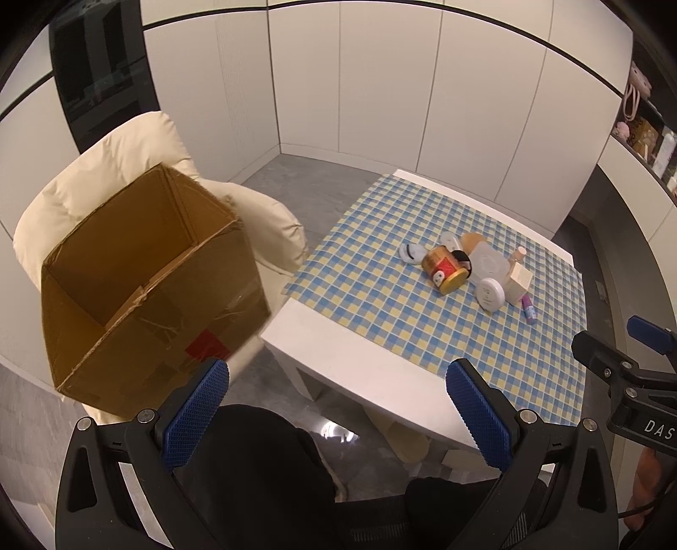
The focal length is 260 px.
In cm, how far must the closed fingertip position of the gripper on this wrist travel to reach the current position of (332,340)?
23.6

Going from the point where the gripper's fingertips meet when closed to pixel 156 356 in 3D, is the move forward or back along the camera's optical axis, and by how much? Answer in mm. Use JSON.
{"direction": "forward", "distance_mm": 110}

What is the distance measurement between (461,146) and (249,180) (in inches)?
46.38

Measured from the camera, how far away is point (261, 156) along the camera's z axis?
1407mm

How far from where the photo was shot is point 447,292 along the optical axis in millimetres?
397

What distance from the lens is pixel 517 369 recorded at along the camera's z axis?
32.6 cm

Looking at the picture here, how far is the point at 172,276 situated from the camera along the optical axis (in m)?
0.214

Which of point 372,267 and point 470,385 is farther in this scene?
point 372,267

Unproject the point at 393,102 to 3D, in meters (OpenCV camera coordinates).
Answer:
(0.279, -0.897, 1.016)

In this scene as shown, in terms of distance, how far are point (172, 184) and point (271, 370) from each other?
2.031ft

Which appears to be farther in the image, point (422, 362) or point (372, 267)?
point (372, 267)

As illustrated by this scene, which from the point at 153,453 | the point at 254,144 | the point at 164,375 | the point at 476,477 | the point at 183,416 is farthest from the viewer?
the point at 254,144

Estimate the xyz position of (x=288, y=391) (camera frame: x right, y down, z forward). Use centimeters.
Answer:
(-14.7, 32.6, 74.8)

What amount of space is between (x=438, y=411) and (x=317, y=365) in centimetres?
18.0

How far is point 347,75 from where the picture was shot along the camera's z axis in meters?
0.984

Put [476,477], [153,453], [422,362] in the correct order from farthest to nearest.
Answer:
1. [476,477]
2. [422,362]
3. [153,453]

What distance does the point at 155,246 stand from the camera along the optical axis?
1.402ft

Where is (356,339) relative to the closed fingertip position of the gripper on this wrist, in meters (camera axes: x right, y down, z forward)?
(0.029, 0.040, 0.233)

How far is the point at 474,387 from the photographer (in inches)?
3.12

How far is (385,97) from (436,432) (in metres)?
1.334

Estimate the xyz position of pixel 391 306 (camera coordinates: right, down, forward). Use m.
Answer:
(0.085, 0.031, 0.394)

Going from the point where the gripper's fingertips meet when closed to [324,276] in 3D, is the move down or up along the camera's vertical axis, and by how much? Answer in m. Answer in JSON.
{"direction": "up", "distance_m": 0.051}

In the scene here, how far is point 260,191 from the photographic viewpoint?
51.84 inches

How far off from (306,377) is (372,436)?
34.9 cm

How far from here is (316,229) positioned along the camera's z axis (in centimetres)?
114.3

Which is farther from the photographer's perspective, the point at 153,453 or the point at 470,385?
the point at 470,385

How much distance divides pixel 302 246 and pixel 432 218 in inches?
11.08
